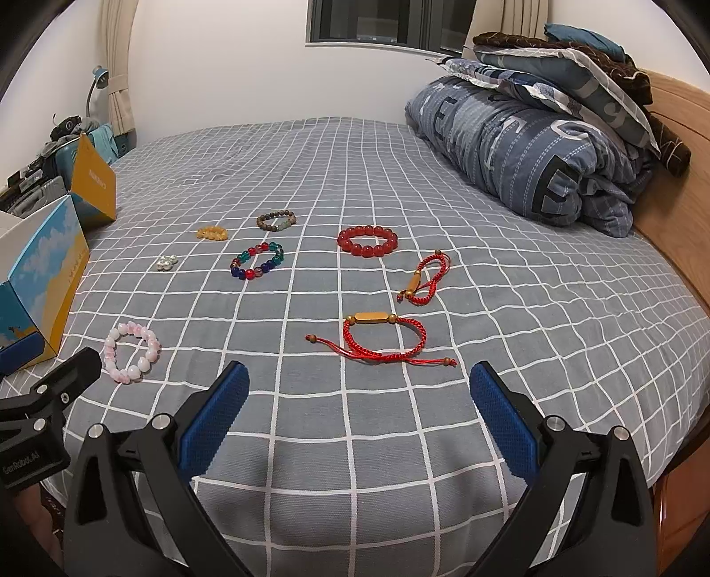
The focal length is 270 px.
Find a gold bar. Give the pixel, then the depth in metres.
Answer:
(371, 318), 0.239 metres

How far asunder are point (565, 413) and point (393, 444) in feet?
0.472

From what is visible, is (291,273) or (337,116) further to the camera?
(337,116)

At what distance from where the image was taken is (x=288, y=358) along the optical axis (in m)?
0.205

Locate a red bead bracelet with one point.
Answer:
[367, 241]

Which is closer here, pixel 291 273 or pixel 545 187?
pixel 291 273

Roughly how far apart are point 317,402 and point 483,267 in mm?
244

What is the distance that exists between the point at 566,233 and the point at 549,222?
0.046 metres

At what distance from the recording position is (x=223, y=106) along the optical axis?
932 mm

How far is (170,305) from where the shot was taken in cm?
23.2

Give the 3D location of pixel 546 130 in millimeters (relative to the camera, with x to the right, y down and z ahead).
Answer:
(344, -296, 361)

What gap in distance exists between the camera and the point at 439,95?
2.401 ft

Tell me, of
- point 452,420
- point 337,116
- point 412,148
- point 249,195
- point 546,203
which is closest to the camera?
point 452,420

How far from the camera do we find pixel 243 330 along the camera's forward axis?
221 millimetres

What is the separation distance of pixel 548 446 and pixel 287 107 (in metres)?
1.313

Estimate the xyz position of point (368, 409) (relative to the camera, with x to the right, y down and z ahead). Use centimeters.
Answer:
(0.4, 8.3, 17.5)

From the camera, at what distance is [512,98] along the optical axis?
48.4cm

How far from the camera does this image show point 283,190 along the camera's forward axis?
516 mm

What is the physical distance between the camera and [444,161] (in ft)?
2.645
